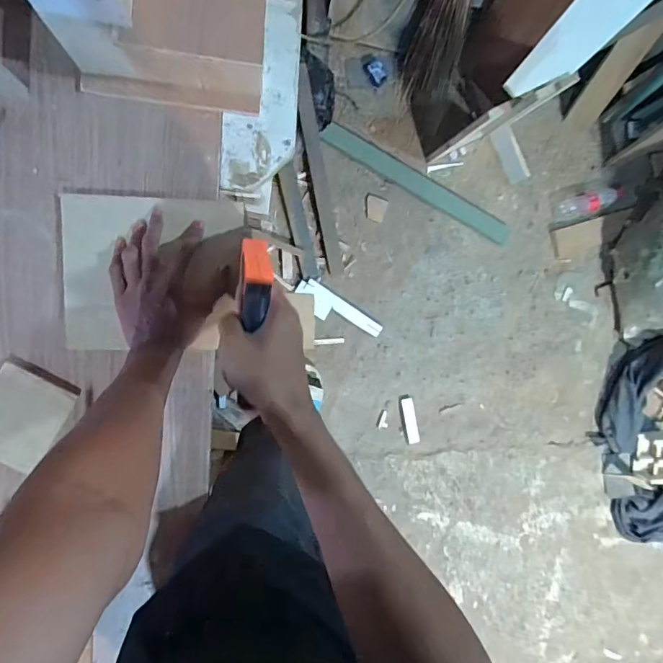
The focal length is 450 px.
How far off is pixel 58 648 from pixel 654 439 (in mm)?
1734

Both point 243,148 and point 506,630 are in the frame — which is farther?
point 506,630

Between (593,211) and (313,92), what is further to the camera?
(593,211)

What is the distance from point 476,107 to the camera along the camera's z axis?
4.066ft

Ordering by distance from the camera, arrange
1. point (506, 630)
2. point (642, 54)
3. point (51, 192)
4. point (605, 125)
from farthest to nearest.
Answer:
point (506, 630) → point (605, 125) → point (642, 54) → point (51, 192)

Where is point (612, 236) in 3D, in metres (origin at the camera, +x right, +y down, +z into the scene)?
(0.901, -0.304, 1.429)

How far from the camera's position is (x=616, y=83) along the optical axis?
123.5cm

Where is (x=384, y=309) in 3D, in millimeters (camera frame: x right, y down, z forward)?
(160, -66, 1341)

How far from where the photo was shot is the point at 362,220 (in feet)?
4.289

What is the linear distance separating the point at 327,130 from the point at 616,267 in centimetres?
96.0

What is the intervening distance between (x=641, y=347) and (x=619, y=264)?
27.6 centimetres

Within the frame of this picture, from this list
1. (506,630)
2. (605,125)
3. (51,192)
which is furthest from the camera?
(506,630)

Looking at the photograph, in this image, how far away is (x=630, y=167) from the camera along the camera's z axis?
1.356 metres

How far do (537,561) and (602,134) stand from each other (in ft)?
4.459

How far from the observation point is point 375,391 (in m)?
1.366

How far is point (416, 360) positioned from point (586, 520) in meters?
0.840

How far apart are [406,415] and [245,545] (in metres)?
0.968

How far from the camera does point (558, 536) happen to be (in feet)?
4.889

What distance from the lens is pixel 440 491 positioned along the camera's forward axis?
55.53 inches

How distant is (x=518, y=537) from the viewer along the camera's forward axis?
145.5 cm

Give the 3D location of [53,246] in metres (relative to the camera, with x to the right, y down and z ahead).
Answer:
(-0.321, -0.098, 0.515)

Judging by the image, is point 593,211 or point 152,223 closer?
point 152,223

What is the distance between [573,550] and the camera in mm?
1512
